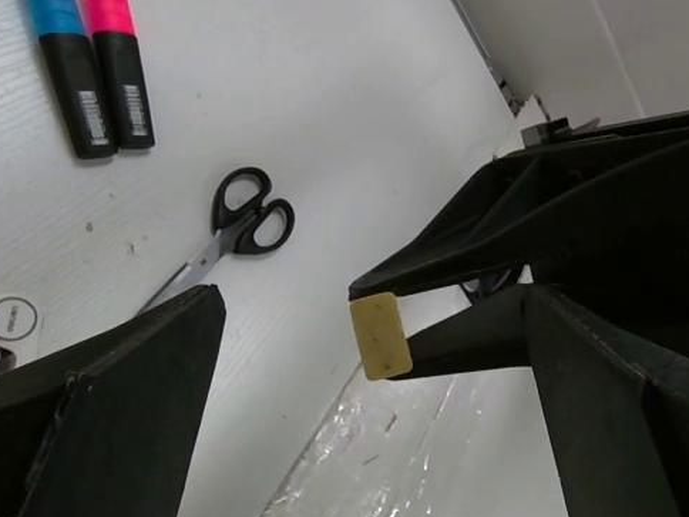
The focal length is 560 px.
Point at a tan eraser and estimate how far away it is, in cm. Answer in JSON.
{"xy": [382, 343], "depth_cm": 15.1}
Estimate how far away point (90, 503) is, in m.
0.086
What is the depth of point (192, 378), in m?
0.129
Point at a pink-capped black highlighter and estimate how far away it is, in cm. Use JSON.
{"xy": [110, 20], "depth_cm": 34.5}
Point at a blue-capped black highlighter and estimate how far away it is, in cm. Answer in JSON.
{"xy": [69, 56], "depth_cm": 32.2}
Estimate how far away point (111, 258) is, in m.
0.327
